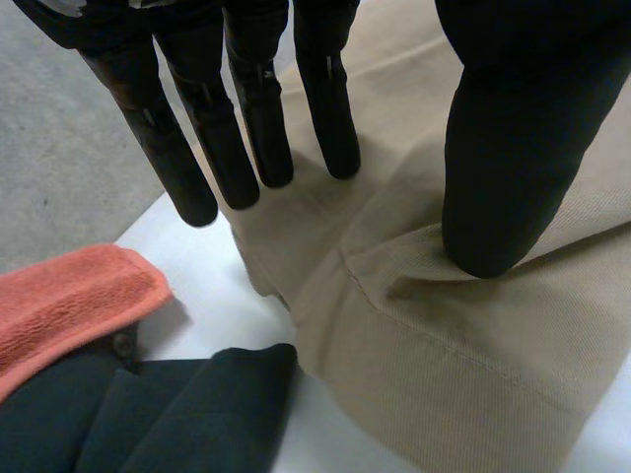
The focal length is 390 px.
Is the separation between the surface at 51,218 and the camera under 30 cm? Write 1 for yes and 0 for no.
0
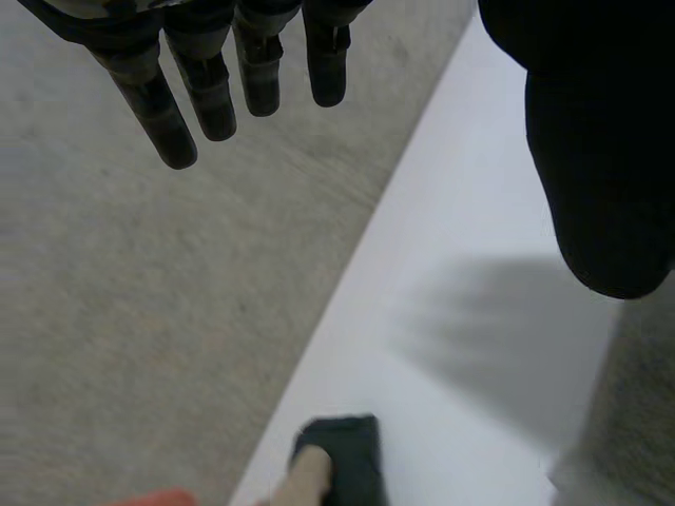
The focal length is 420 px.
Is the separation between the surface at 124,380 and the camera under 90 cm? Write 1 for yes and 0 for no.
1
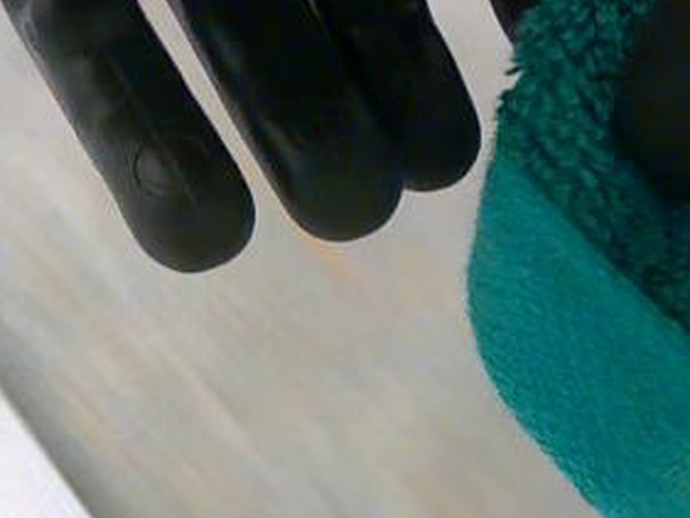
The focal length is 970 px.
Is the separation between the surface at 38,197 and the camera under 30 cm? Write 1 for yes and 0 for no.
0
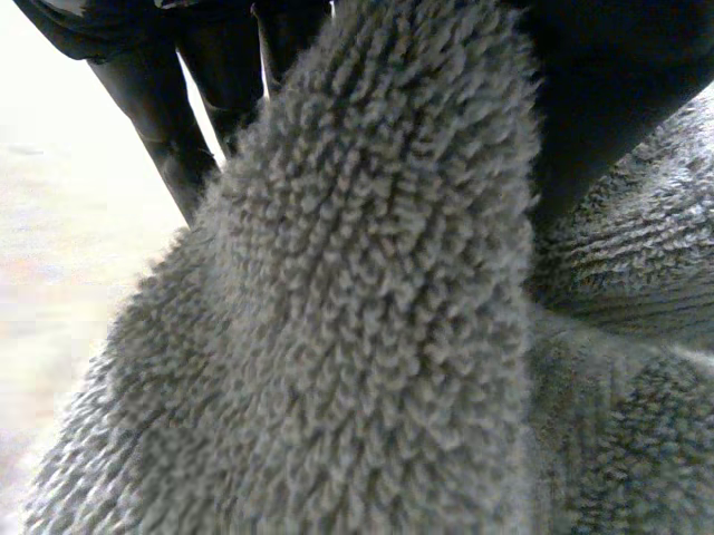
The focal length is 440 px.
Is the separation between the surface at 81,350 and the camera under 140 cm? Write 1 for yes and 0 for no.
1
